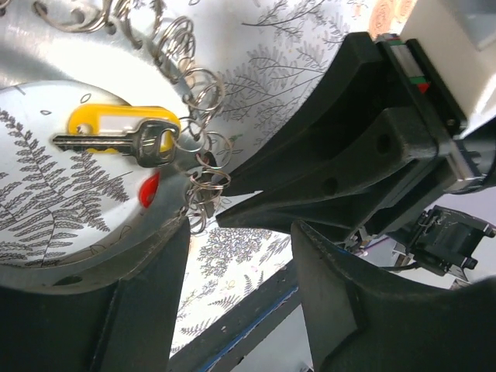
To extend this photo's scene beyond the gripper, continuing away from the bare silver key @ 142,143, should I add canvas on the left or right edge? right
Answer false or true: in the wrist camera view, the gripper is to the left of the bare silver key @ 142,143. false
